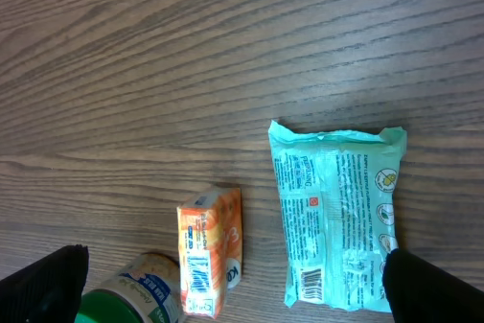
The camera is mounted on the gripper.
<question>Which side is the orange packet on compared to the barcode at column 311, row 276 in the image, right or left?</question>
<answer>left</answer>
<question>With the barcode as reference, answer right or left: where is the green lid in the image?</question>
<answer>left</answer>
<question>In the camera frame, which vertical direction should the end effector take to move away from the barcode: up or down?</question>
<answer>up</answer>
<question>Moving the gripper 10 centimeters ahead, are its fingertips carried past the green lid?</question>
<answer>yes</answer>
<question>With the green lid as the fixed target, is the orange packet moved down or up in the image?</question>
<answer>down</answer>
